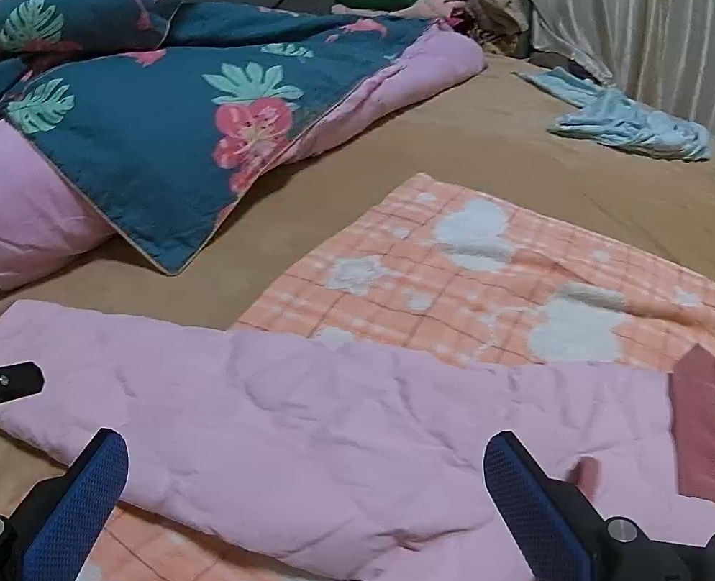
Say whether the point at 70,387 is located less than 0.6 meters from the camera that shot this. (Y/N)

Y

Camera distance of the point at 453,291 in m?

about 0.437 meters

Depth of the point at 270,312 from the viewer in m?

about 0.422 meters

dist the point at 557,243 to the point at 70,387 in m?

about 0.537 meters

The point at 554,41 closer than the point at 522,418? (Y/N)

N

